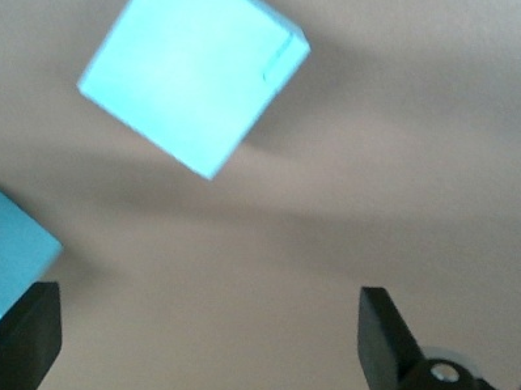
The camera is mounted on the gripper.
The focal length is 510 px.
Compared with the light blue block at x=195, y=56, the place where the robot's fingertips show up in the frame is lower.
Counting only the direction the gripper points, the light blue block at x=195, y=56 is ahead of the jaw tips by 0.02 meters.
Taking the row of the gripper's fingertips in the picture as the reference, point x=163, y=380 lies below it.
